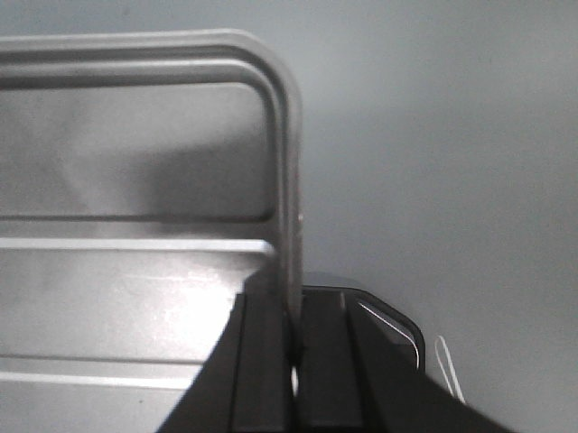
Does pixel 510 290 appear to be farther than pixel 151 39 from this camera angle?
Yes

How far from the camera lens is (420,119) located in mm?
945

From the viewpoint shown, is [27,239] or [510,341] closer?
[27,239]

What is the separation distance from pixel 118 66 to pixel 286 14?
0.873 meters

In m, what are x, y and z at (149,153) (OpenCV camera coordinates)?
(-0.043, -0.015, 0.137)

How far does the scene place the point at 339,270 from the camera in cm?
107.0

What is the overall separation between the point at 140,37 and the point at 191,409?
0.092 meters

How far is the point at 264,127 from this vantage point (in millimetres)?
129

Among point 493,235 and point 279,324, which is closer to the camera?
point 279,324

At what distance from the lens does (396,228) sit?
1.012 metres

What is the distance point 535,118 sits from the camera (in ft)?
3.111

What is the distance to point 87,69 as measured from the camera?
0.125m

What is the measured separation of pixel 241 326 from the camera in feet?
0.319

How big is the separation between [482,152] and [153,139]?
94.6 cm

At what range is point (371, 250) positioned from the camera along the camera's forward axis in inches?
41.20

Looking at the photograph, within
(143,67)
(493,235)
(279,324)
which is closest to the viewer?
(279,324)

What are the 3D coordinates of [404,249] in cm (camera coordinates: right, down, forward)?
(26.6, 11.1, 102.5)

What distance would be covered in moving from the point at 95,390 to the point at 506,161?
0.983m

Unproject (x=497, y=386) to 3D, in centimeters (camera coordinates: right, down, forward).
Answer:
(48.8, 43.4, 104.7)

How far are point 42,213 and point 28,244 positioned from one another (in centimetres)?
1.2

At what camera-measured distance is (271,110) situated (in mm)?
126

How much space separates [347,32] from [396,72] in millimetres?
133

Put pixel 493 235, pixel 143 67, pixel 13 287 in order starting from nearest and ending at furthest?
pixel 143 67, pixel 13 287, pixel 493 235
